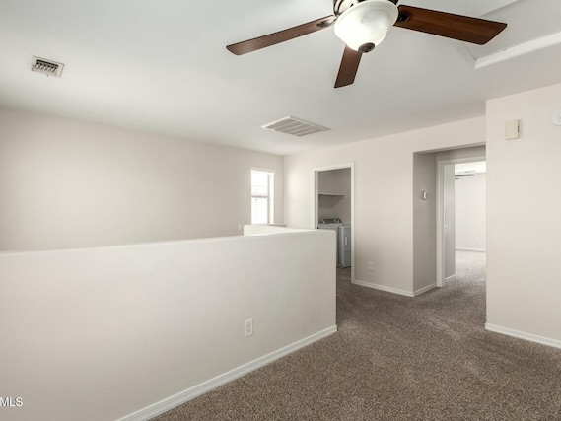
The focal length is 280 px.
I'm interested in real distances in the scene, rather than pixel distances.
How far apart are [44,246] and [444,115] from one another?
5.10 metres

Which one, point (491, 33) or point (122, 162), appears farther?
point (122, 162)

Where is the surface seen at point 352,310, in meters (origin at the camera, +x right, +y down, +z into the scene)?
(0.91, 1.27, 3.64)

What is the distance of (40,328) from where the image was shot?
1.37 metres

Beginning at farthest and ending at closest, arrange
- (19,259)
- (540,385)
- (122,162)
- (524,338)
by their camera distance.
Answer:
(122,162) → (524,338) → (540,385) → (19,259)

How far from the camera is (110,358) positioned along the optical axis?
1582 mm

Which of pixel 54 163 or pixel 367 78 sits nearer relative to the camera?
pixel 367 78

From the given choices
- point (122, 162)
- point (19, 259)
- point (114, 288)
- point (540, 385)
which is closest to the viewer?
point (19, 259)

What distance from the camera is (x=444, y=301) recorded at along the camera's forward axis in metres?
4.04

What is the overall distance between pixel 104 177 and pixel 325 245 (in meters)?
3.04

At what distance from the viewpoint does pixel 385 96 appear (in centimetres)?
291

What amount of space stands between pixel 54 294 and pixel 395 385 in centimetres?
229

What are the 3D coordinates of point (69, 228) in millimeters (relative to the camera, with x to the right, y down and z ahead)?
(-2647, 221, 3402)

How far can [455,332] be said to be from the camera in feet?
9.93

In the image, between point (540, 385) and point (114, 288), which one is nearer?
point (114, 288)

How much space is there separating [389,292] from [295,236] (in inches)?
103

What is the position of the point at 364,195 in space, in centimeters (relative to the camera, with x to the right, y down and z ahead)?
(139, -25, 477)

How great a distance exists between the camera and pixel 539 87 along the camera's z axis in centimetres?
281

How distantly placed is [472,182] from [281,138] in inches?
273

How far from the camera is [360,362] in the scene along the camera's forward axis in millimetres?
2409

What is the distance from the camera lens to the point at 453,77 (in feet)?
8.37

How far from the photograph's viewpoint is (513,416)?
1.81m

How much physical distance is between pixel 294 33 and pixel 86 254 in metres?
1.60
